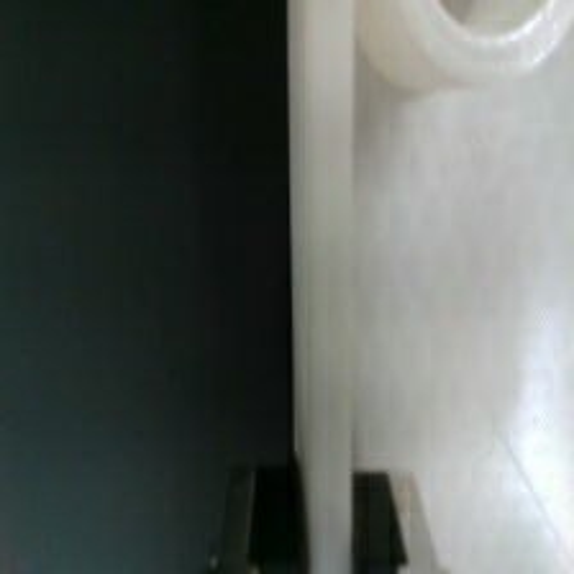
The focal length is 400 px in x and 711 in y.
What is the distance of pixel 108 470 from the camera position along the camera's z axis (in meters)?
0.123
